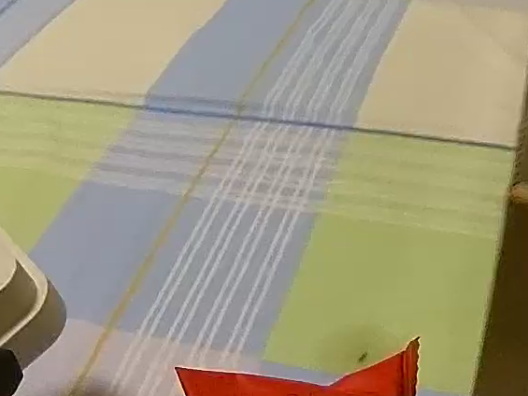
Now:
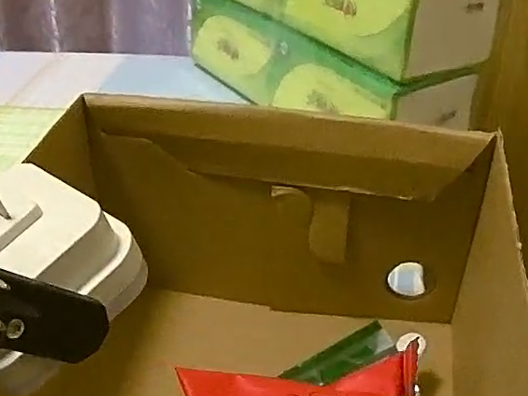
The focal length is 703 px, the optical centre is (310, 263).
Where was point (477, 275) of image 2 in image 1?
out of view
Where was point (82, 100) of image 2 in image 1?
out of view
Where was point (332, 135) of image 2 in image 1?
out of view
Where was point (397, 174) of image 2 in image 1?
out of view
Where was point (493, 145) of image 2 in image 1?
out of view
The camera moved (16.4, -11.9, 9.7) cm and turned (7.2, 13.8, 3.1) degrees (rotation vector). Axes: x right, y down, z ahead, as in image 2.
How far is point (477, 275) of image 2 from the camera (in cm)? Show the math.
In image 1: out of view, so can't triangulate
Depth: about 33.9 cm
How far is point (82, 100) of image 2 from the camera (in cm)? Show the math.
In image 1: out of view, so can't triangulate
Depth: about 33.5 cm
